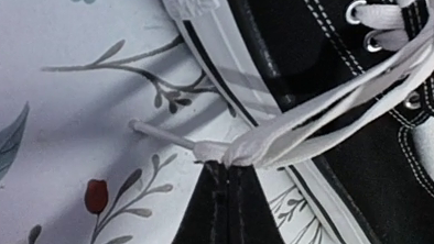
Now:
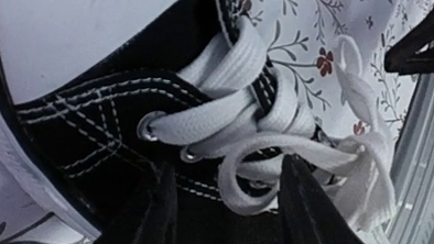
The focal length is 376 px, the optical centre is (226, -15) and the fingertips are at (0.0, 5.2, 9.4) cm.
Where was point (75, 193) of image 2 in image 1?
out of view
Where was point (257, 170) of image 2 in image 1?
[378, 14]
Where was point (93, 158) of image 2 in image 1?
out of view
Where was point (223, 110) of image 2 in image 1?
out of view
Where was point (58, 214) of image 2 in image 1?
[198, 24]
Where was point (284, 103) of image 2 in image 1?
out of view
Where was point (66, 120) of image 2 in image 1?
out of view
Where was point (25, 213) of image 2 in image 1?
[147, 36]
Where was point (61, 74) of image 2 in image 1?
out of view
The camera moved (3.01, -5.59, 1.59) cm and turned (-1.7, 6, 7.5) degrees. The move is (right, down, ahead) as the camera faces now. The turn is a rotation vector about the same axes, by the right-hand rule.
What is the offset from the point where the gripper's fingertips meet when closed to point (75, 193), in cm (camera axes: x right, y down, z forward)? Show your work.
Same point in image 1: out of view, so can't triangulate
Depth by eye ≈ 8.1 cm
Right of the camera ≈ -3.9 cm
Down from the camera ≈ 5.3 cm
Offset = (right, down, depth) − fingertips = (-3.9, 5.3, 8.1) − (0.0, 5.2, 9.4) = (-3.9, 0.1, -1.3) cm
Between the fingers? maybe
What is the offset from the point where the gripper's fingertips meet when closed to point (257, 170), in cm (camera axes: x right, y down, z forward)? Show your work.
Same point in image 1: (378, 14)
Lens distortion: too large to triangulate
Depth by eye ≈ 10.6 cm
Right of the camera ≈ 0.9 cm
Down from the camera ≈ 5.7 cm
Offset = (right, down, depth) − fingertips = (0.9, 5.7, 10.6) − (0.0, 5.2, 9.4) = (0.9, 0.5, 1.2) cm
Between the fingers? maybe
